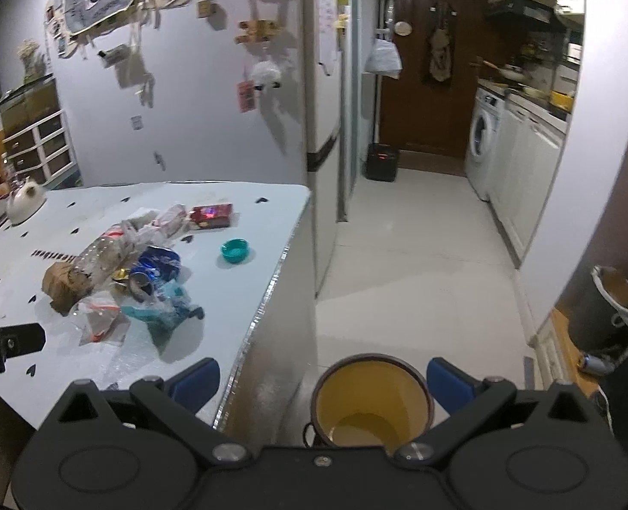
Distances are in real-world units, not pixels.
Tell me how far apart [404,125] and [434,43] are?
878 mm

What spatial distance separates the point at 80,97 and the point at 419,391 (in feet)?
5.334

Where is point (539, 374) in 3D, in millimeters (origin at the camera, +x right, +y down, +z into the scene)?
(978, 501, 1064)

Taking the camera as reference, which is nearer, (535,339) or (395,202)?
(535,339)

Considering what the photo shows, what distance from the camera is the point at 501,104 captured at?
1752 millimetres

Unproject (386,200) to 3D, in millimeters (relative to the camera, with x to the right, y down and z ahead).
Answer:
(512, -392, 2225)

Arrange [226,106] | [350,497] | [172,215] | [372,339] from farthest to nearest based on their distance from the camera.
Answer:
1. [372,339]
2. [226,106]
3. [172,215]
4. [350,497]

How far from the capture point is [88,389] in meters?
0.067

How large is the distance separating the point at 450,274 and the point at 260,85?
1308mm

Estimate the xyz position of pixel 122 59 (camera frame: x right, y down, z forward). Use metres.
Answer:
(-0.700, -0.728, 0.848)

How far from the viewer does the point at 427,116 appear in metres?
2.699

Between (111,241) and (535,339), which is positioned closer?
(111,241)

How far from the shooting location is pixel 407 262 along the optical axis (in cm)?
168.7

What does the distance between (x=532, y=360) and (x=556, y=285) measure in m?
0.357

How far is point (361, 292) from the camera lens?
1.528 m

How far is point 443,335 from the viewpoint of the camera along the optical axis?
4.254 feet

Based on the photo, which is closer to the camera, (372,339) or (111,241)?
(111,241)

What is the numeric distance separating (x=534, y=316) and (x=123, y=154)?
1.981 m

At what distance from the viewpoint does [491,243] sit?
1.807 m

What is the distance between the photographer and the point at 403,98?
264.0 cm

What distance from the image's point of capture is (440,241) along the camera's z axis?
183.4cm

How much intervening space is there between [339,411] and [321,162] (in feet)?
2.804

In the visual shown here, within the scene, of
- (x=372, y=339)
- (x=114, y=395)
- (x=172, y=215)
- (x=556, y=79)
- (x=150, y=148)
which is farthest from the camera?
(x=556, y=79)
